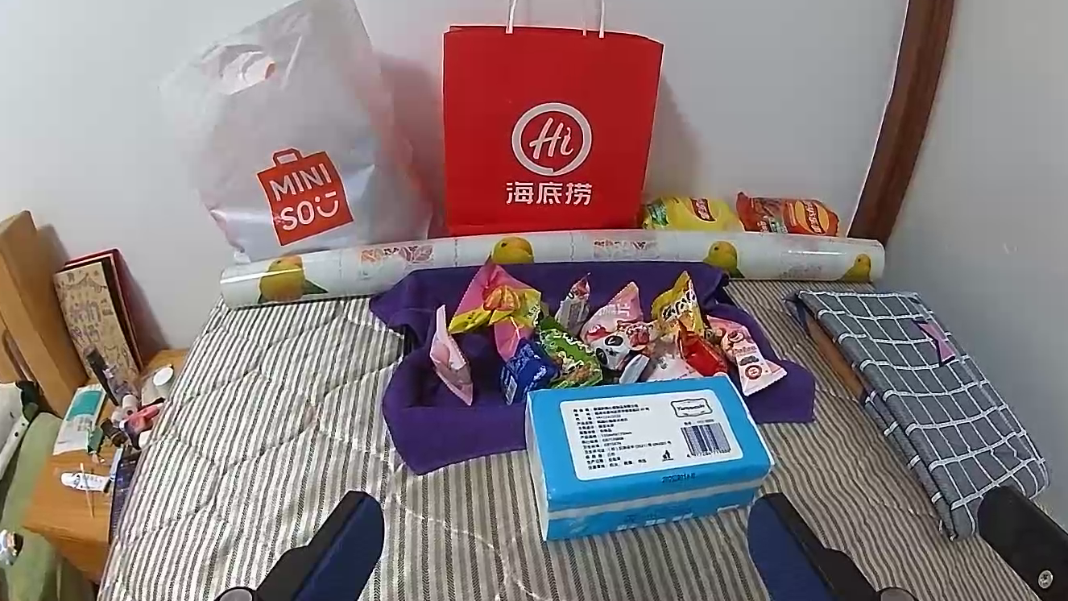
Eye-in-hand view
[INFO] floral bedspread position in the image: Not in frame.
[INFO] pixel of the blue tissue pack: <646, 447>
[INFO] snacks pixel: <591, 333>
[INFO] red paper bag (x, y): <550, 124>
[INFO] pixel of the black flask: Black flask not visible.
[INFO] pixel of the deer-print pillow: Not in frame.
